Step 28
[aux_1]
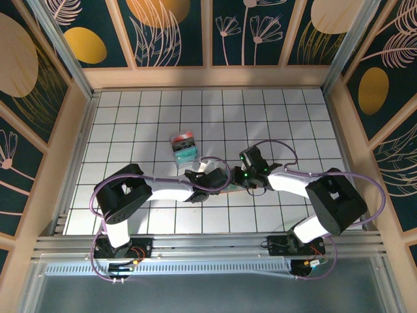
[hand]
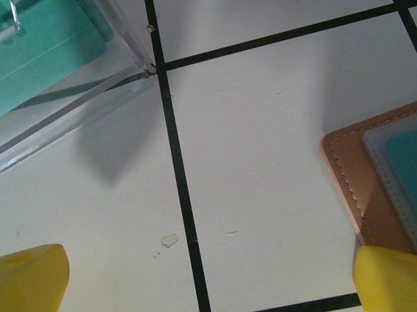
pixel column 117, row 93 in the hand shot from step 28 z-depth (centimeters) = 12.2
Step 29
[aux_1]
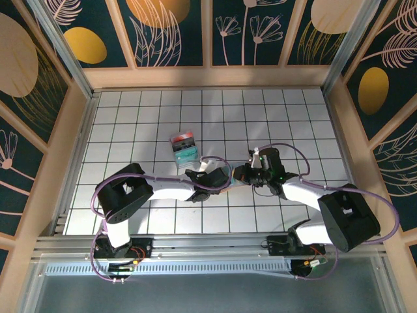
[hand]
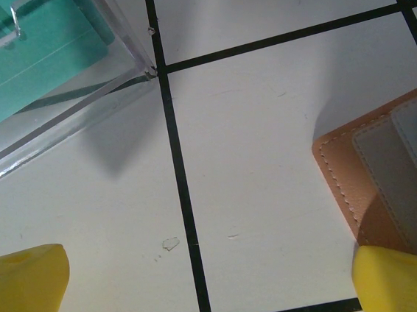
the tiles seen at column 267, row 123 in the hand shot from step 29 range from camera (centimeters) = 11.1
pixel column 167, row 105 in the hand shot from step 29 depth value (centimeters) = 11.9
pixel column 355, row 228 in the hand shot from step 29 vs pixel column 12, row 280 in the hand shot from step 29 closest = pixel column 12, row 280 in the hand shot from step 29
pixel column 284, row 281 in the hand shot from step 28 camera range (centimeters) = 9.8
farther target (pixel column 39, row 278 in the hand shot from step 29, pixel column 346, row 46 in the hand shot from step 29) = pixel column 346, row 46 in the hand shot from step 29
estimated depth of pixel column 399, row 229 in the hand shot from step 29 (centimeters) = 9.3
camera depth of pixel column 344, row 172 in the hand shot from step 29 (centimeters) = 10.0
